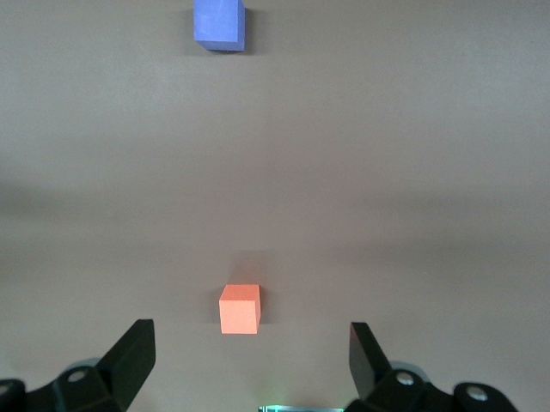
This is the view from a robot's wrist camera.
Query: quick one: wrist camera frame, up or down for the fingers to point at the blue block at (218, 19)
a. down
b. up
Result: b.
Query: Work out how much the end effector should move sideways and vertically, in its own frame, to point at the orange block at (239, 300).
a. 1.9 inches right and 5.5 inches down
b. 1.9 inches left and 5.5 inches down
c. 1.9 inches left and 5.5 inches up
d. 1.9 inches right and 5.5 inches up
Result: b.
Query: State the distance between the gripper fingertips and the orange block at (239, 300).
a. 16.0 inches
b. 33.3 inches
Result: a.
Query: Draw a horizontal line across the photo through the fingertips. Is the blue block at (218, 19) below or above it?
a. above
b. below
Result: a.
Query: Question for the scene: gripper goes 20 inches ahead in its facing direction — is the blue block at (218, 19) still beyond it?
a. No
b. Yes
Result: a.
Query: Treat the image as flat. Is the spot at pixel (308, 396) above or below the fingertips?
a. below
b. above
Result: a.
